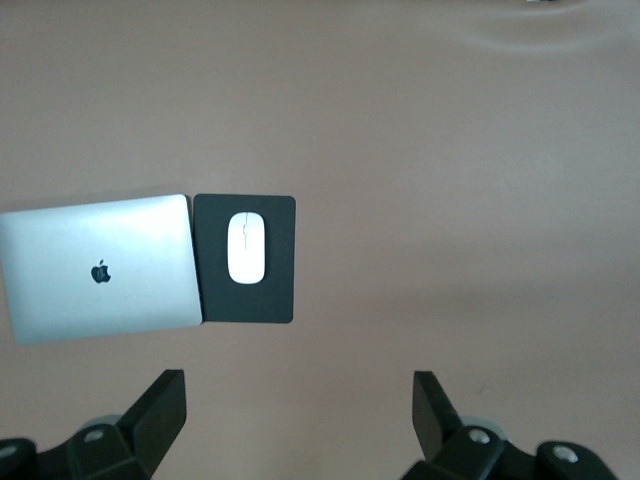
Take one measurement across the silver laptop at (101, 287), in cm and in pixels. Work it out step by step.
Actual size: about 20.8 cm
Edges: (92, 204), (106, 334)
Size in the image = sqrt((106 - 92)^2 + (334 - 204)^2) = 131 px
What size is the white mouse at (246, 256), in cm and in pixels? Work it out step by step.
Actual size: about 11.4 cm
Edges: (246, 212), (246, 283)
Size in the image = 283 - 212 = 71 px
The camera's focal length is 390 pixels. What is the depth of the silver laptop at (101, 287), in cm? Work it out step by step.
Distance from the camera = focal length * actual size / size in the image = 390 * 20.8 / 131 = 61.9 cm
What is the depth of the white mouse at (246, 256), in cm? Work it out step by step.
Distance from the camera = focal length * actual size / size in the image = 390 * 11.4 / 71 = 62.6 cm
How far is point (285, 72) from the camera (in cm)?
61.2
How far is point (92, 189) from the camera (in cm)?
61.3
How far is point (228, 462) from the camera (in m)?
0.652
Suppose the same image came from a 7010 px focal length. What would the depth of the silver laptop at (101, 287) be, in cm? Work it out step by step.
Distance from the camera = focal length * actual size / size in the image = 7010 * 20.8 / 131 = 1113.0 cm
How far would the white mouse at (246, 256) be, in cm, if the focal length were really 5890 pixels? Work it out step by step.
Distance from the camera = focal length * actual size / size in the image = 5890 * 11.4 / 71 = 945.7 cm
